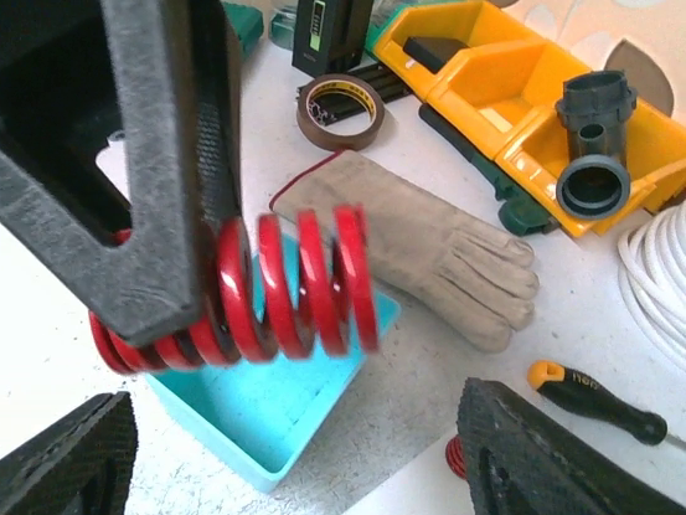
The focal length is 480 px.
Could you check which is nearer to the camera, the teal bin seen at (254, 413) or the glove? teal bin
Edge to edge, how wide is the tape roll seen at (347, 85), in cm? 9.9
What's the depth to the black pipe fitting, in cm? 44.0
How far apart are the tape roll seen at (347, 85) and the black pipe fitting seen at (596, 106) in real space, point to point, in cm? 25.4
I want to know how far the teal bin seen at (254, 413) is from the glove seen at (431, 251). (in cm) 21.0
